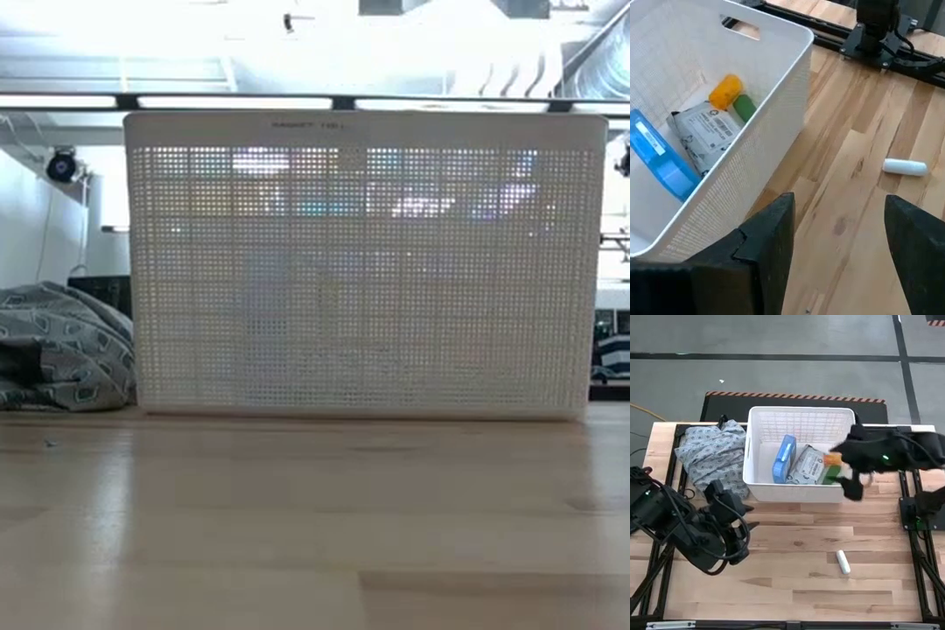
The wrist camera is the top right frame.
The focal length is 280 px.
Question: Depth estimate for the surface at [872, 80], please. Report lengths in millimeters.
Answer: About 656 mm.

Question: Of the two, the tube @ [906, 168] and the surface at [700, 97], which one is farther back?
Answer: The surface at [700, 97], it's more distant.

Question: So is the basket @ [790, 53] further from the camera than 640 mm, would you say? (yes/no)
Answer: no

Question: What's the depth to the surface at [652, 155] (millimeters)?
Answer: Around 415 mm.

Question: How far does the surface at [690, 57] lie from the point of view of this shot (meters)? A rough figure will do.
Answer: That's 0.61 m.

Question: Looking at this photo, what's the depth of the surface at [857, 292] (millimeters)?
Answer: About 432 mm.

